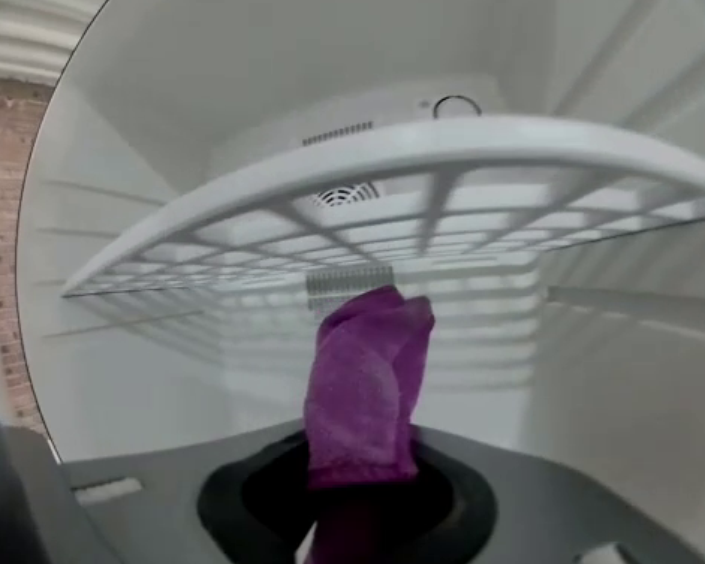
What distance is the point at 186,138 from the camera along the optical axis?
0.679 ft

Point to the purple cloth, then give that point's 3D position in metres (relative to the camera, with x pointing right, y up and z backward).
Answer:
(367, 365), at (0.006, -0.033, -0.086)

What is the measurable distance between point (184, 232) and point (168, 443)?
0.800 feet

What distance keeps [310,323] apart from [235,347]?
11.0 centimetres

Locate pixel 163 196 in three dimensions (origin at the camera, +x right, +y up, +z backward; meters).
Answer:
(-0.198, 0.096, -0.195)

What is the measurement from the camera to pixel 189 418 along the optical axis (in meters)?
0.191

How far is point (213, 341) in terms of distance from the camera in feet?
0.794

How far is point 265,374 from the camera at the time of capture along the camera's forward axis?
0.786 feet

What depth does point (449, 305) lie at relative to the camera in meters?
0.187

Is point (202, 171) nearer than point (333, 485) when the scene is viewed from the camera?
No

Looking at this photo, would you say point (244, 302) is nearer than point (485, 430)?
No

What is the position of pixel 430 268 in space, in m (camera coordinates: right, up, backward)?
(0.068, 0.012, -0.192)

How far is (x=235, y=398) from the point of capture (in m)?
0.251

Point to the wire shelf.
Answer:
(434, 178)

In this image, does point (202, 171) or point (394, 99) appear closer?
point (394, 99)

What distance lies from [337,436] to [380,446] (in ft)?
0.054

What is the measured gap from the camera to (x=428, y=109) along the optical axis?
0.555 ft

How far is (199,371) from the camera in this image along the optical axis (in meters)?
0.218

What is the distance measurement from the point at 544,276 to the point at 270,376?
28.7 centimetres
